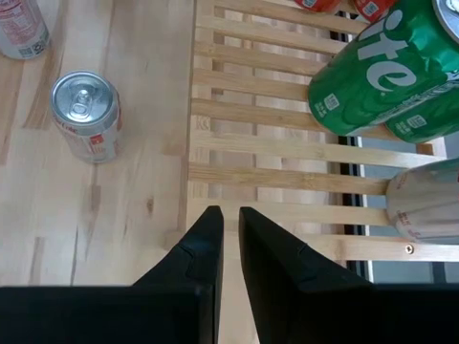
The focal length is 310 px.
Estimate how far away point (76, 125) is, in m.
0.274
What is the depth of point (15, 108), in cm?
37.7
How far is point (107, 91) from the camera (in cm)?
28.4
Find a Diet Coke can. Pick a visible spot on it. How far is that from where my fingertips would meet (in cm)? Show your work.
Where the fingertips would meet: pixel (237, 222), depth: about 10.9 cm
Diet Coke can: pixel (450, 196), depth: about 20.8 cm
Ahead = object depth - fingertip depth = 20.8 - 10.9 = 9.9 cm
Right of the fingertips: about 15.4 cm
Down from the fingertips: about 0.0 cm
Distance = sqrt(ahead^2 + right^2 + down^2) = sqrt(9.9^2 + 15.4^2 + 0.0^2) = 18.3 cm
